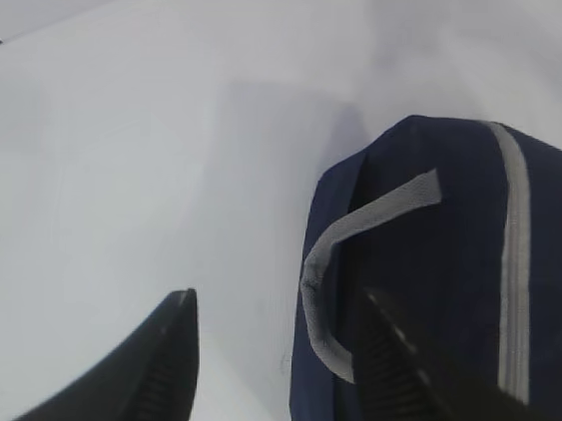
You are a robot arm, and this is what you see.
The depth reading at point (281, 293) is 50.8 cm.
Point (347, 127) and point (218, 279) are 21.8 cm apart.
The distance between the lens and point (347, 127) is 54.3 cm.
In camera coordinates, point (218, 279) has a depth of 51.2 cm.
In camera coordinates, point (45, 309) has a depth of 50.7 cm.
